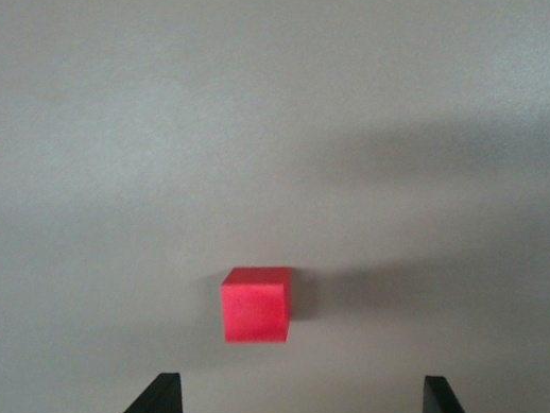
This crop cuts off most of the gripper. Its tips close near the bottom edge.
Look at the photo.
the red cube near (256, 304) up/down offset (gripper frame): Up by 1.1 in.
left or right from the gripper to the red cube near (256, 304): Left.
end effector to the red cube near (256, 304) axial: 2.0 in.
